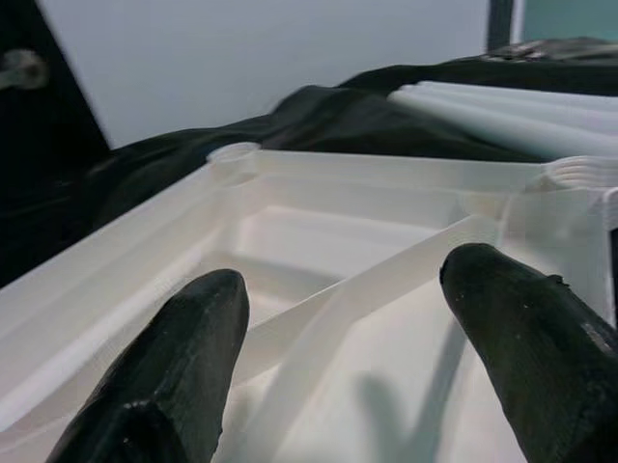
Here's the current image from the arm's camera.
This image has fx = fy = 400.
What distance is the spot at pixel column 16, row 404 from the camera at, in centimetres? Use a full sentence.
From the lens, the spot at pixel column 16, row 404 is about 19.4 cm away.
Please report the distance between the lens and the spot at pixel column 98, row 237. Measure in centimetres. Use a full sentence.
Along the camera's viewing axis, the spot at pixel column 98, row 237 is 25.7 cm out.
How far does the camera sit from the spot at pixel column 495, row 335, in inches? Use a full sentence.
Seen from the camera, the spot at pixel column 495, row 335 lies at a depth of 3.2 in.
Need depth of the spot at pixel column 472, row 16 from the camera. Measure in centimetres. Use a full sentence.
The spot at pixel column 472, row 16 lies at roughly 81.2 cm from the camera.
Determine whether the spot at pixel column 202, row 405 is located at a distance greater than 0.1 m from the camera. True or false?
false
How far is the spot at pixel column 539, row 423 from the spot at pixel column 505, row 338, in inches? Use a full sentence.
The spot at pixel column 539, row 423 and the spot at pixel column 505, row 338 sit about 0.6 in from each other.
